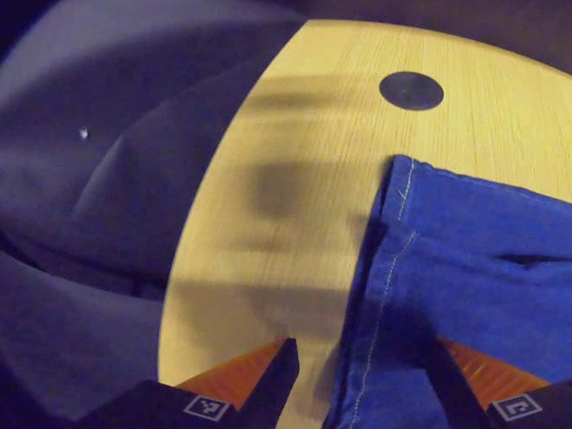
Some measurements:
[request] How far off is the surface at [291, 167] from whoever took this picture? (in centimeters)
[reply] 19.4 centimeters
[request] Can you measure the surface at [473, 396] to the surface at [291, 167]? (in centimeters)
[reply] 18.7 centimeters
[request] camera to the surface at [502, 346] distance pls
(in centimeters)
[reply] 10.7 centimeters
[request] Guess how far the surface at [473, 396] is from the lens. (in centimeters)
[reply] 6.3 centimeters
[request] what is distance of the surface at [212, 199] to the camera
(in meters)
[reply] 0.202 meters
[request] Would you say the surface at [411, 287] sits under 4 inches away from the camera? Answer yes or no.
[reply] No
